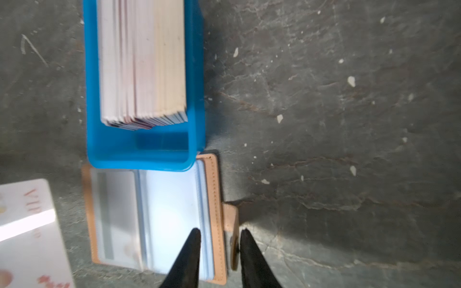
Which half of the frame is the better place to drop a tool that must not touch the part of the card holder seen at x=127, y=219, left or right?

right

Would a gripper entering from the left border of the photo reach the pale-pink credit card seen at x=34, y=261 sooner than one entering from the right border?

yes

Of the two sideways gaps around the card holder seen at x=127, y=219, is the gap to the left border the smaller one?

yes

